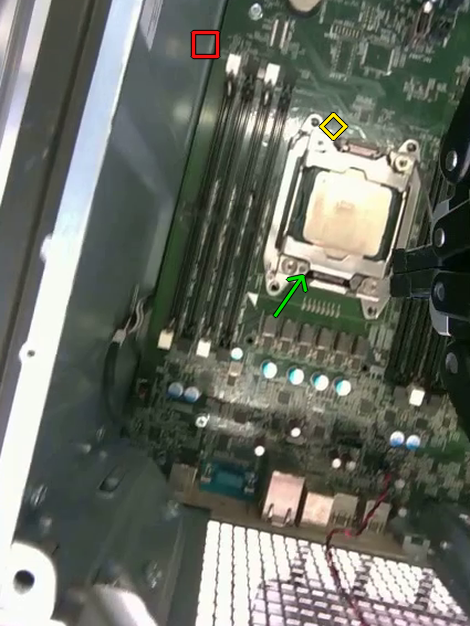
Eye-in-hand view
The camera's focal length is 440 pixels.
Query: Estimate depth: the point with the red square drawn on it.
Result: Roughly 21.4cm from the viewpoint.
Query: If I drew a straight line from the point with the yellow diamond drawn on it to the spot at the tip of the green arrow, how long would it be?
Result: It's about 8.6cm.
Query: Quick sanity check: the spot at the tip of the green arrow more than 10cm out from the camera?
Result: yes
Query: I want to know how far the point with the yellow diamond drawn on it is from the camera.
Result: That's 24.1cm.
